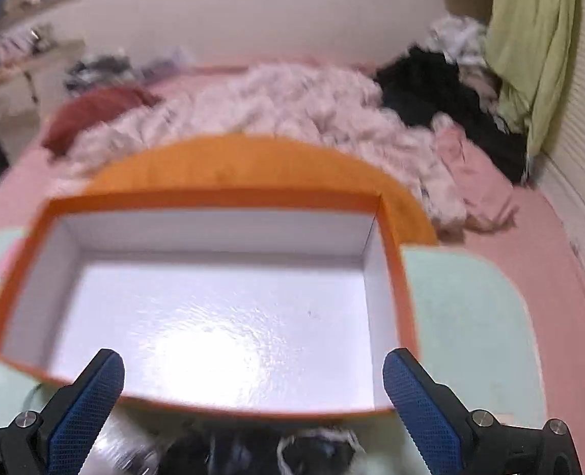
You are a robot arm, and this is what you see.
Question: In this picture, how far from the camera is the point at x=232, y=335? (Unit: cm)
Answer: About 19.8 centimetres

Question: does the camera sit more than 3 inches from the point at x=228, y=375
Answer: Yes

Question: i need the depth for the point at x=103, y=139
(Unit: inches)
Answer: About 21.4 inches

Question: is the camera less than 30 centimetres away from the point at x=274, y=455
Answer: Yes

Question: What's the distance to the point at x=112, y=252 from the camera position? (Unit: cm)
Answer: About 23.7 centimetres

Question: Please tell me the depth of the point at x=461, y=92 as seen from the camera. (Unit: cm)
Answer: About 88.1 centimetres

